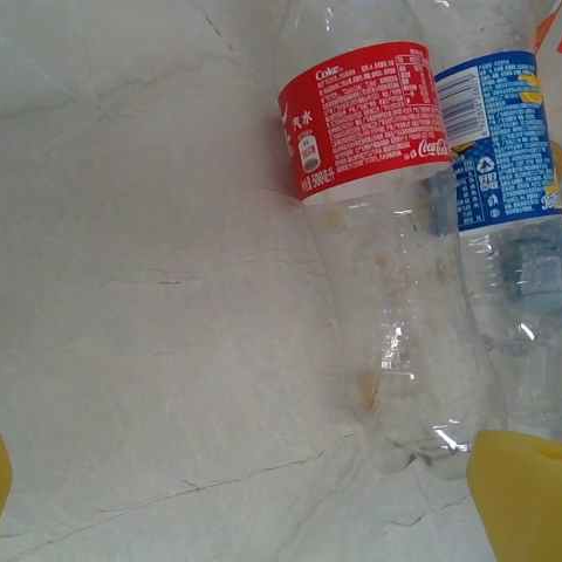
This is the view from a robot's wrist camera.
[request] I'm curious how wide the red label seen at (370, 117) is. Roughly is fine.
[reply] 58 mm
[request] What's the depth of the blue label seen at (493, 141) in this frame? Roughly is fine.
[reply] 206 mm
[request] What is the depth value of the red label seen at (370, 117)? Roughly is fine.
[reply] 164 mm
